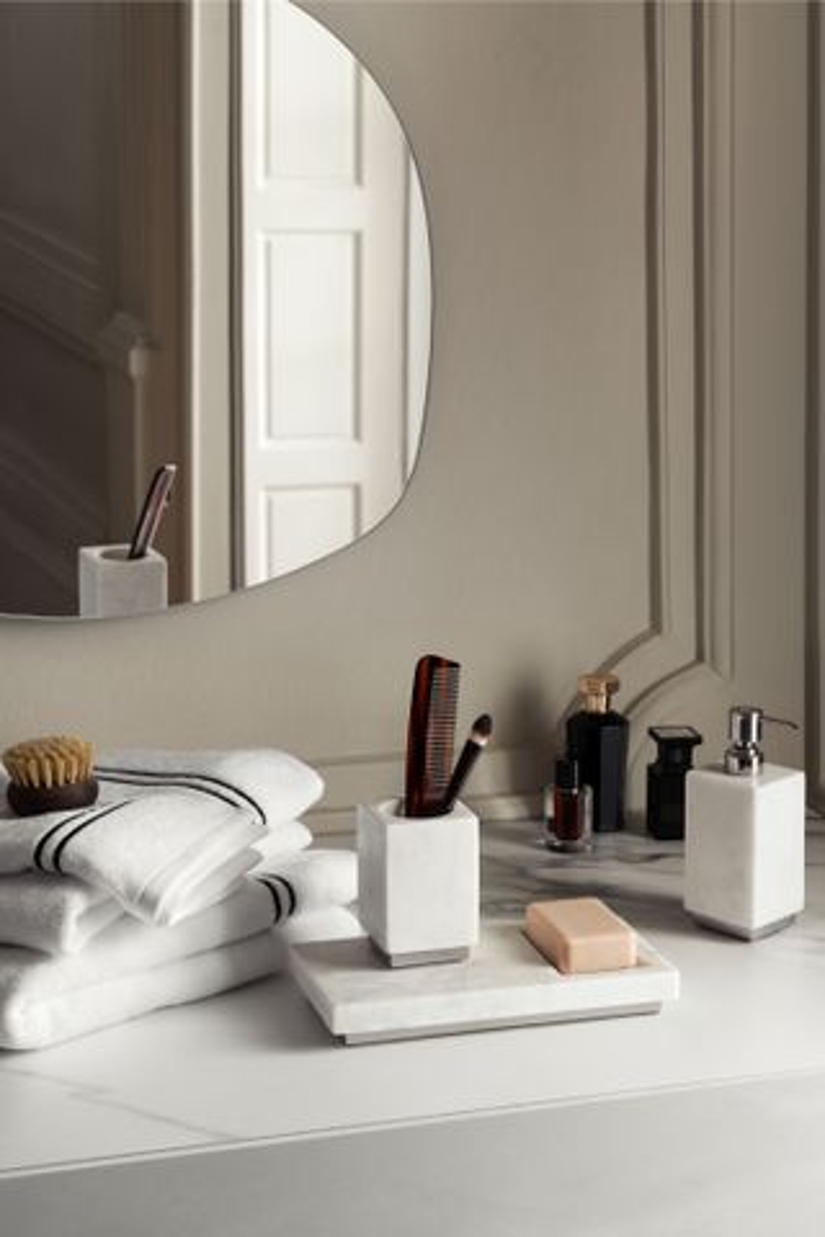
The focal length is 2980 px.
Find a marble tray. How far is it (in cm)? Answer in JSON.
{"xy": [470, 990], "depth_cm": 204.4}
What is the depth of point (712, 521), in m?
2.631
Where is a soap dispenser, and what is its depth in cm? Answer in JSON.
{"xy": [746, 836], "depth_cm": 220.9}
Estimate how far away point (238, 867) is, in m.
2.110
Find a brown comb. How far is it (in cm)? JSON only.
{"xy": [431, 735], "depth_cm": 208.2}
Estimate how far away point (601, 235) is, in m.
2.562
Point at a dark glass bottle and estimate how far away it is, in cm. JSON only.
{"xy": [601, 748], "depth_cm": 252.2}
